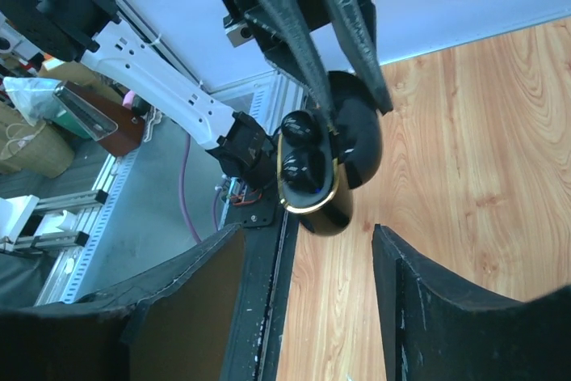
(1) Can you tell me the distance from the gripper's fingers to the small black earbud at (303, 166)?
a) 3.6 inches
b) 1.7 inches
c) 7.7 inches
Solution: b
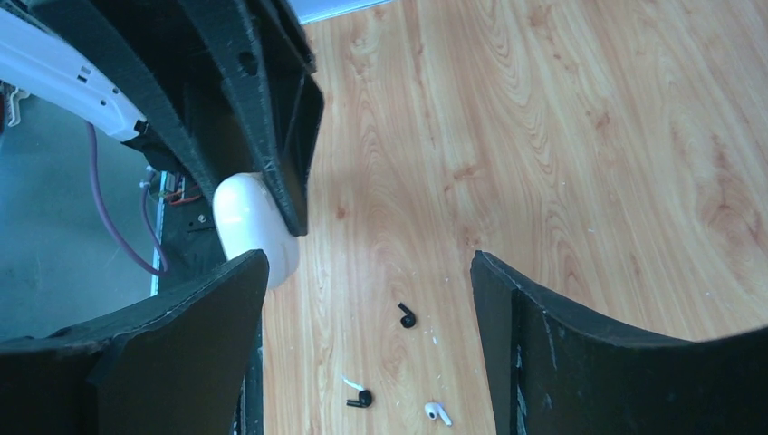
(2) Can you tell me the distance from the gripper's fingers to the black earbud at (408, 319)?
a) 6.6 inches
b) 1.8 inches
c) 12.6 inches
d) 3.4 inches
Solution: c
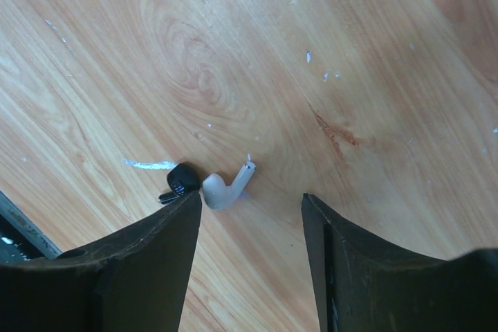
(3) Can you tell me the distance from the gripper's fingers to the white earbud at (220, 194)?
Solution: 0.6 inches
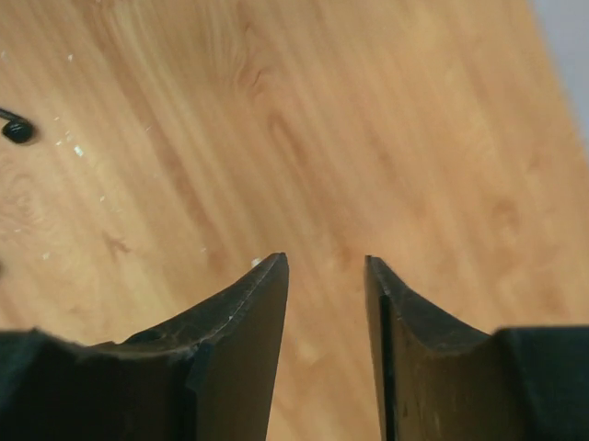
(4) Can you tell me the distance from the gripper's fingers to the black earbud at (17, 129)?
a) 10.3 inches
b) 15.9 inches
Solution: a
